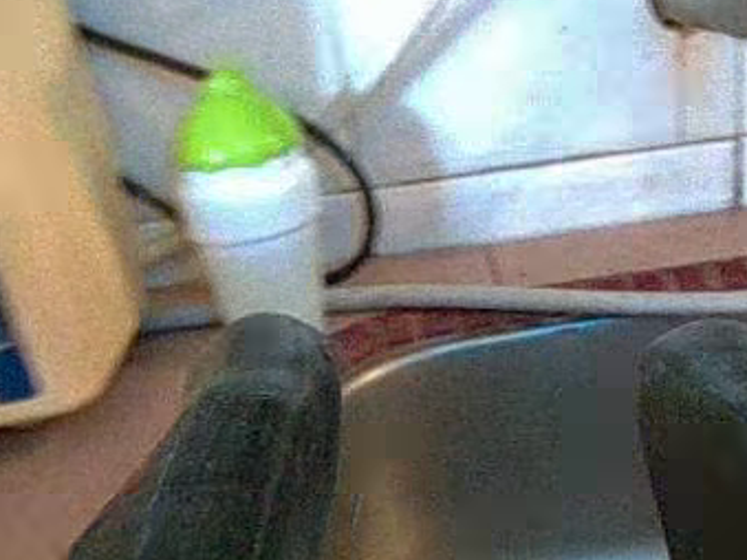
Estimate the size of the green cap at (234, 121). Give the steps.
Real size ≈ 4.0 cm
Opposite edges: (183, 121), (294, 121)
Size in the image = 294 − 183 = 111 px
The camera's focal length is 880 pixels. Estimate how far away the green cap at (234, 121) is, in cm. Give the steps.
Distance from the camera = focal length × real size / size in the image = 880 × 4.0 / 111 = 31.7 cm
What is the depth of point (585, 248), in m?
0.425
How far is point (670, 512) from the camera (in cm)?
9.5
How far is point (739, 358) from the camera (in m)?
0.088
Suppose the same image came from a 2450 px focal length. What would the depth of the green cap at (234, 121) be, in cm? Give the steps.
Distance from the camera = focal length × real size / size in the image = 2450 × 4.0 / 111 = 88.3 cm
